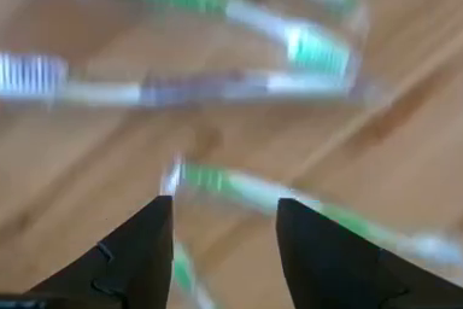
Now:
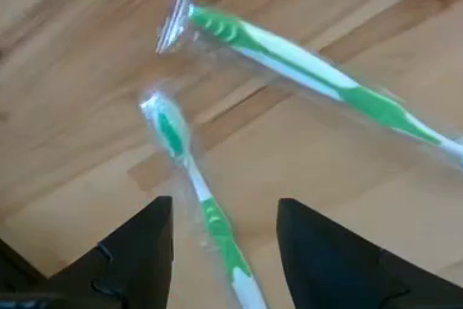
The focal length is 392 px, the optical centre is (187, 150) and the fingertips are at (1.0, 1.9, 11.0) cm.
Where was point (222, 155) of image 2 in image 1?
[221, 275]
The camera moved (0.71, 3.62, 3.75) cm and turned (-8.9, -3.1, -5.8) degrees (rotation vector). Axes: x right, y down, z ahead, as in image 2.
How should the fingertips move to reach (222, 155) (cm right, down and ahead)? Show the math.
In image 1: (221, 275)
Lens distortion: small
Without the rotation = (221, 275) rotated by (8.9, 3.1, 5.8) degrees = (231, 215)
Parallax in y = 215 − 155 = 60 px
Pixels from centre = 215 − 150 = 65 px
Depth = (focal length × move down − pixels from centre × move ahead) / parallax = (392 × 3.62 − 65 × 3.75) / 60 = (1419.04 − 243.75) / 60 = 1175.29 / 60 = 19.6 cm
Right of the camera = (x − centre x) × depth / focal length = (222 − 187) × 19.6 / 392 = 1.8 cm
Down from the camera = (y − centre y) × depth / focal length = (155 − 150) × 19.6 / 392 = 0.2 cm
From the fingertips = (right, down, depth) − fingertips = (1.8, 0.2, 19.6) − (1.0, 1.9, 11.0) = (0.8, -1.7, 8.6) cm
Is that point where the fingertips would close? no
